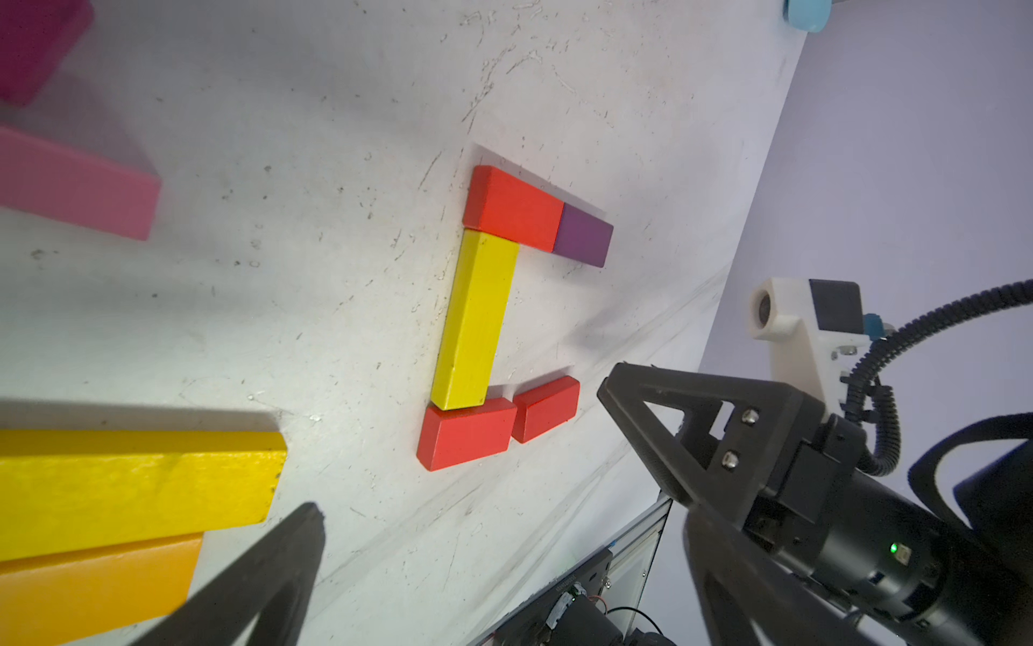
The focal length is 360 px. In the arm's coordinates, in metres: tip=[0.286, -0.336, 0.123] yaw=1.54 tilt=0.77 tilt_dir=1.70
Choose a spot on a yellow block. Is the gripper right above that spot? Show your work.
Yellow block: at (486, 267)
Where the gripper would land: (350, 374)
Gap right in the picture ≈ 0.069 m
Gap up in the picture ≈ 0.039 m
Picture right, in the arm's axes = (cos(yaw), sin(yaw)) = (cos(1.54), sin(1.54)) = (0.031, 1.000)
Picture up, in the arm's axes = (-sin(yaw), cos(yaw)) = (-1.000, 0.031)
Move = gap right · picture right + gap up · picture up = 0.069 · (0.031, 1.000) + 0.039 · (-1.000, 0.031) = (-0.037, 0.070) m
New position = tip + move = (0.286, -0.336) + (-0.037, 0.070) = (0.249, -0.266) m
Length of the move = √((-0.037)² + 0.070²) = 0.079 m
Lined up (within 0.02 m)? 0.079 ≥ 0.02, so no
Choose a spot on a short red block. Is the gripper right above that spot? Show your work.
Short red block: at (464, 434)
Where the gripper would land: (350, 374)
Gap right in the picture ≈ 0.052 m
Gap up in the picture ≈ -0.048 m
Picture right, in the arm's axes = (cos(yaw), sin(yaw)) = (cos(1.54), sin(1.54)) = (0.031, 1.000)
Picture up, in the arm's axes = (-sin(yaw), cos(yaw)) = (-1.000, 0.031)
Move = gap right · picture right + gap up · picture up = 0.052 · (0.031, 1.000) + (-0.048) · (-1.000, 0.031) = (0.050, 0.051) m
New position = tip + move = (0.286, -0.336) + (0.050, 0.051) = (0.336, -0.285) m
Length of the move = √(0.050² + 0.051²) = 0.071 m
Lined up (within 0.02 m)? 0.071 ≥ 0.02, so no
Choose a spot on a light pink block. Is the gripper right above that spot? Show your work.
Light pink block: at (87, 200)
Where the gripper would land: (350, 374)
Gap right in the picture ≈ -0.059 m
Gap up in the picture ≈ 0.076 m
Picture right, in the arm's axes = (cos(yaw), sin(yaw)) = (cos(1.54), sin(1.54)) = (0.031, 1.000)
Picture up, in the arm's axes = (-sin(yaw), cos(yaw)) = (-1.000, 0.031)
Move = gap right · picture right + gap up · picture up = -0.059 · (0.031, 1.000) + 0.076 · (-1.000, 0.031) = (-0.078, -0.057) m
New position = tip + move = (0.286, -0.336) + (-0.078, -0.057) = (0.208, -0.393) m
Length of the move = √((-0.078)² + (-0.057)²) = 0.097 m
Lined up (within 0.02 m)? 0.097 ≥ 0.02, so no
